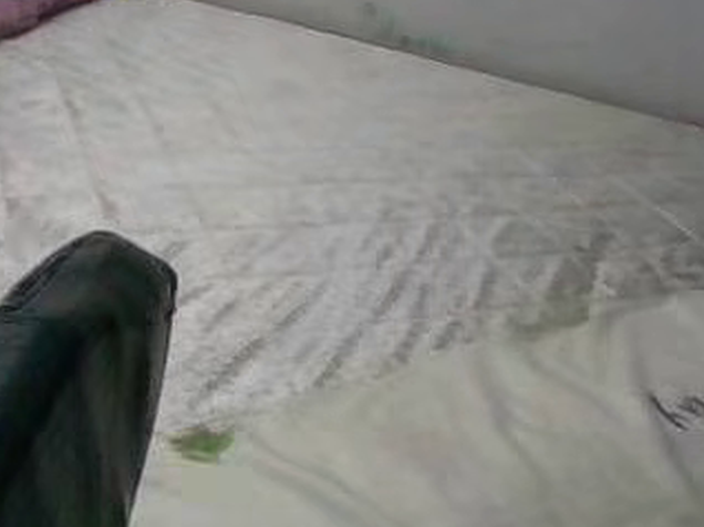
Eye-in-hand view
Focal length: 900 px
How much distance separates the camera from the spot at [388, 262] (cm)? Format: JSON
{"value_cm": 93}

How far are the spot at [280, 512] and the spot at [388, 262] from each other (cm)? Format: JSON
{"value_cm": 51}

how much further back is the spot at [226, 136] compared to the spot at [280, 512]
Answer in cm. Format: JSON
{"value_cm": 72}

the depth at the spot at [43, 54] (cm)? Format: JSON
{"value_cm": 133}

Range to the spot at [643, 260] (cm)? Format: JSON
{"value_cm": 99}

